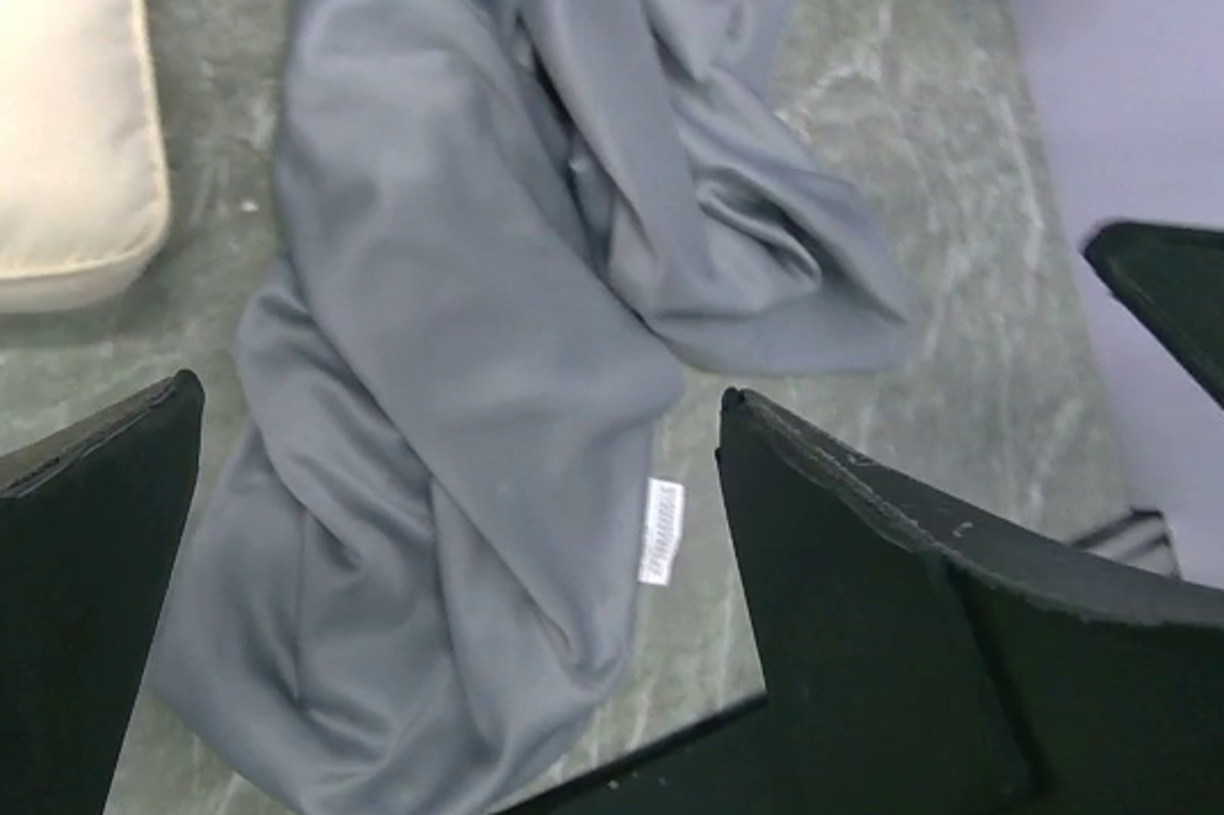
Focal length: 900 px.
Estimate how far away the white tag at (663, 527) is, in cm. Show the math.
Real size ≈ 4.7 cm
Opposite edges: (658, 585), (667, 483)
Size in pixels = √((667 − 658)² + (585 − 483)²) = 102 px
Depth = focal length × real size ÷ size in pixels = 900 × 4.7 ÷ 102 = 41.5 cm
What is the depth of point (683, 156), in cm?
40.3
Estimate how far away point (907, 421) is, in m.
0.523
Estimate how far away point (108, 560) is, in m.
0.114
